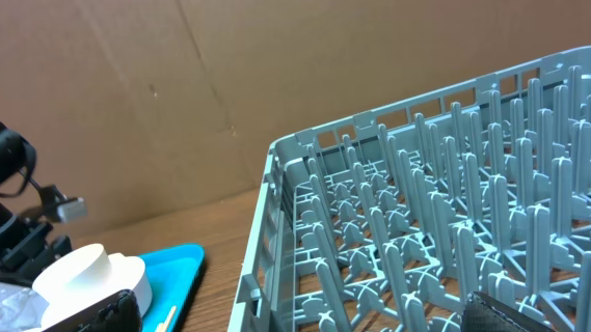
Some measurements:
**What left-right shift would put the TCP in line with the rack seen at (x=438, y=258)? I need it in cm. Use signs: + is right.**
+12.8

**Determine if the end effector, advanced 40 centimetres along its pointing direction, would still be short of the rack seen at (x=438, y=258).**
No

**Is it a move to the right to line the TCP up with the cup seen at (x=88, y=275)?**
No

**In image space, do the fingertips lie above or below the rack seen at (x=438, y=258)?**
Below

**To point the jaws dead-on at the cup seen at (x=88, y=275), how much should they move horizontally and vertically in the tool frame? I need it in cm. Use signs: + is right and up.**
-23.3, -17.2

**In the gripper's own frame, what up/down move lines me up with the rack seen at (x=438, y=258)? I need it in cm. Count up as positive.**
-12.1

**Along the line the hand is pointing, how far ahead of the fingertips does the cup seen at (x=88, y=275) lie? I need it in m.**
0.220

